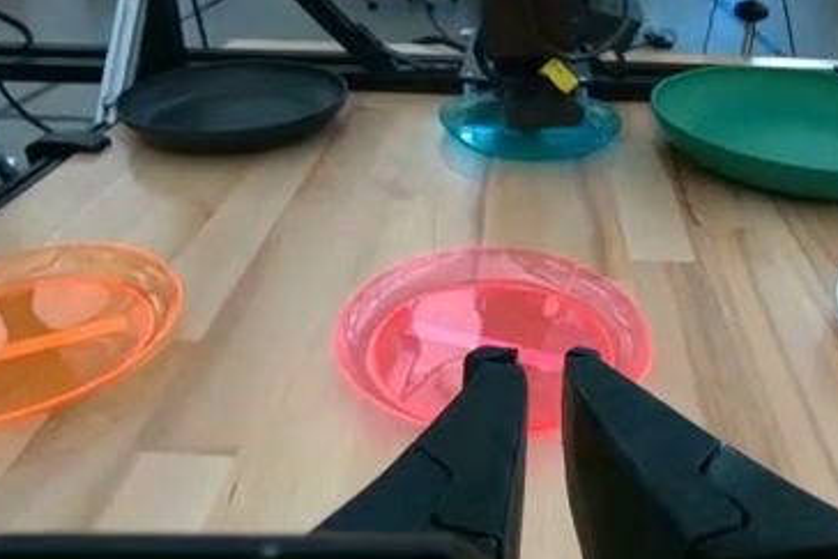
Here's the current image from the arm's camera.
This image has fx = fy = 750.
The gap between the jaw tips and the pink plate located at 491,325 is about two hundred ninety-four millimetres.
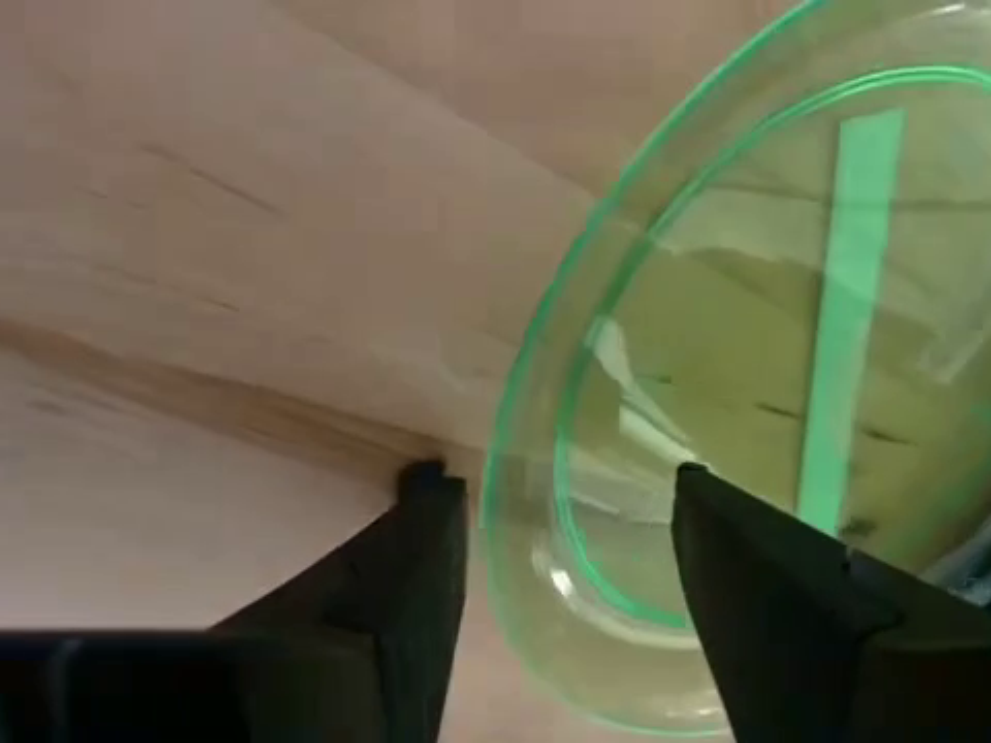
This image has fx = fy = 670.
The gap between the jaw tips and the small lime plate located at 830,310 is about fifty-eight millimetres.
